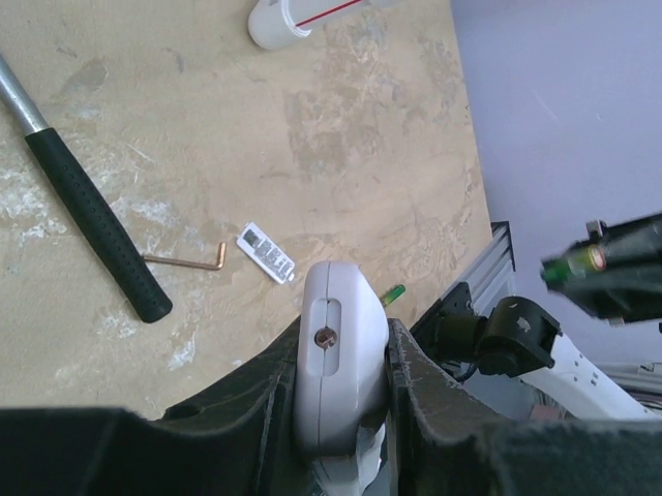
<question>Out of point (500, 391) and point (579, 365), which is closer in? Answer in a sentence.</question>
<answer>I'd say point (579, 365).</answer>
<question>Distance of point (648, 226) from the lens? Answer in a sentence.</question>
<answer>Its depth is about 25.7 centimetres.</answer>
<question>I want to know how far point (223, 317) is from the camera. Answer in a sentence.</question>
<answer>The camera is 34.9 centimetres from point (223, 317).</answer>
